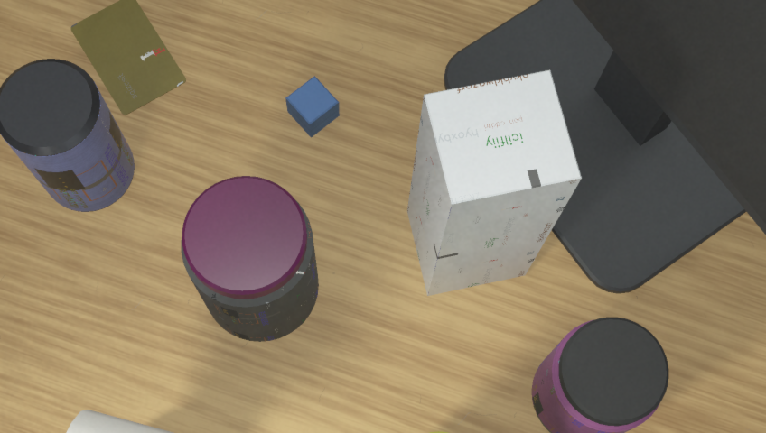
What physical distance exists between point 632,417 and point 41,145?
15.50 inches

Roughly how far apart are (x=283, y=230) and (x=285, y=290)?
3.7 centimetres

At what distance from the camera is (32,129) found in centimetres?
68.5

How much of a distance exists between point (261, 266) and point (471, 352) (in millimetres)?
192

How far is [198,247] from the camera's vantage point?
65.3 centimetres

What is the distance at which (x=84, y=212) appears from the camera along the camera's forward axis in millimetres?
797

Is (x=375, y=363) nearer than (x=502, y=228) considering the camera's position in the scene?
No

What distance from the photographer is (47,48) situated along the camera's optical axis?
0.83 m

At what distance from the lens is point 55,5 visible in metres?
0.85

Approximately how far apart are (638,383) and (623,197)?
0.18m

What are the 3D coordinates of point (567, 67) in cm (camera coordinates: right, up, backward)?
(13.8, 11.2, -82.9)

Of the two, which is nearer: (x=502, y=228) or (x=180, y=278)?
(x=502, y=228)

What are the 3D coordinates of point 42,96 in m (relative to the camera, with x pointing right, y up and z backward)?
(-0.213, 0.075, -0.691)

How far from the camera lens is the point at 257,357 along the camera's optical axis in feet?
2.52

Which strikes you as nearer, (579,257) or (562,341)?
(562,341)

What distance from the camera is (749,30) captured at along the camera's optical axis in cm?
59.2

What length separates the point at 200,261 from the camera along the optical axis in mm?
650
